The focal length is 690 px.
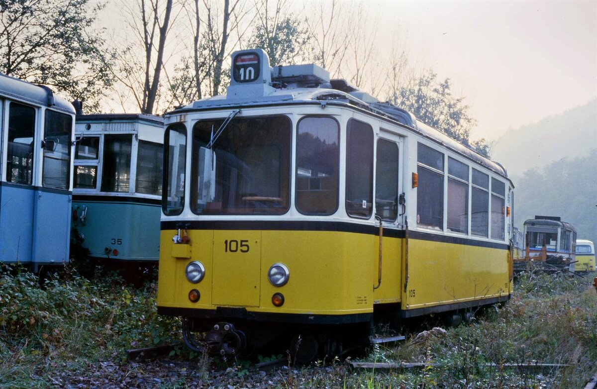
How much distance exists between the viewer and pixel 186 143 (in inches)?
291

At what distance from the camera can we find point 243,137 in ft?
23.4

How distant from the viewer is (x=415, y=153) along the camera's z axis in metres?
8.20

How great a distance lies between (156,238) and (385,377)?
712cm

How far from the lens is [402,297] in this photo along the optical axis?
7887 millimetres

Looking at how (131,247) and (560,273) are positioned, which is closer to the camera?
(131,247)

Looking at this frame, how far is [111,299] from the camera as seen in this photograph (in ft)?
32.4

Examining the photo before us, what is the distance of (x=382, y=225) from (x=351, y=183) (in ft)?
2.34

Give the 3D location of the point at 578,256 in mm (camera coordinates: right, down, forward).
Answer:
(17761, 3963, 43906)

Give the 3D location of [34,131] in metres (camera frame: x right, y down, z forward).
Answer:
(-3.69, -0.88, 9.66)

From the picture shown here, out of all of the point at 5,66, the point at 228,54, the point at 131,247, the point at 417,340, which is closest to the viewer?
the point at 417,340

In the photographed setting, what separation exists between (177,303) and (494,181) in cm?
689

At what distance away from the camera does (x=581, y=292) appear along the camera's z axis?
19.1 metres

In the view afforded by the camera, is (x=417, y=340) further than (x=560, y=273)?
No

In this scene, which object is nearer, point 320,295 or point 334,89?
point 320,295

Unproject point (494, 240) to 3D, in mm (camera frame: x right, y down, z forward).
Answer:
(3396, 788, 11969)

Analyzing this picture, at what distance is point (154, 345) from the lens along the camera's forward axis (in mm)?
7719

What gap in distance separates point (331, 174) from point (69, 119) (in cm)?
528

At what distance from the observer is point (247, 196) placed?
7.02 meters

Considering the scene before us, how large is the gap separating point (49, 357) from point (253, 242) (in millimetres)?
2320

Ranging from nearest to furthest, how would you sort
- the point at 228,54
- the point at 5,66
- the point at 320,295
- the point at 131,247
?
the point at 320,295 → the point at 131,247 → the point at 5,66 → the point at 228,54

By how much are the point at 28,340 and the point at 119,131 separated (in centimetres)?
557

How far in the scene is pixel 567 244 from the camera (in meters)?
34.6
